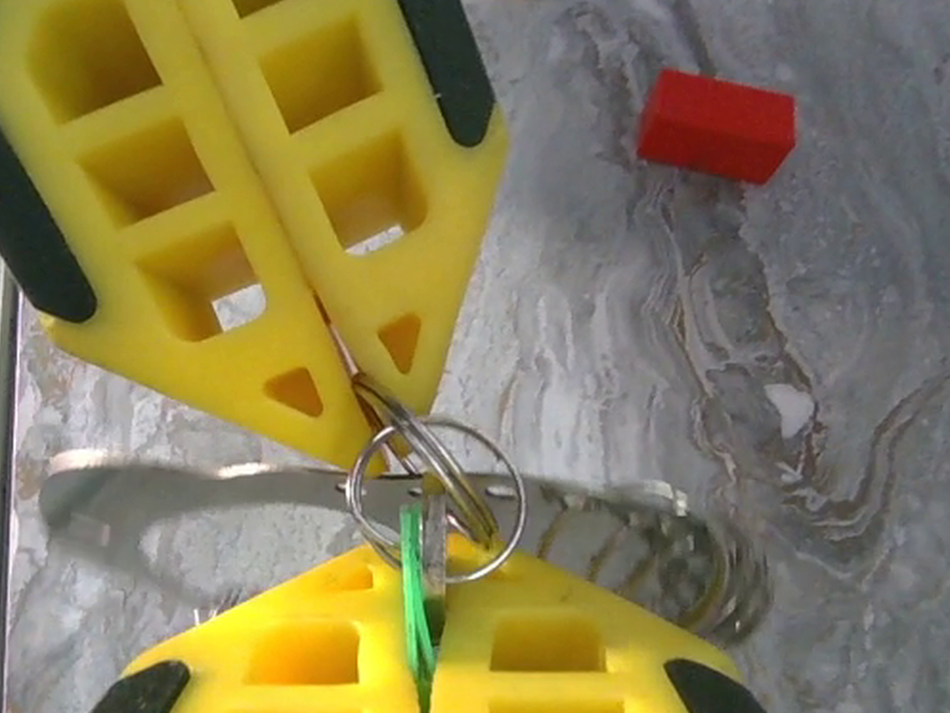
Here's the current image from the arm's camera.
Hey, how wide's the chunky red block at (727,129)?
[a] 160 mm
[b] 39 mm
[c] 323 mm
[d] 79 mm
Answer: b
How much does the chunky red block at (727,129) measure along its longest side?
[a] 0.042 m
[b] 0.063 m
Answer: b
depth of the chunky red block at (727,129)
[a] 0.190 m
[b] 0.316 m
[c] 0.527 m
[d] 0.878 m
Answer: b
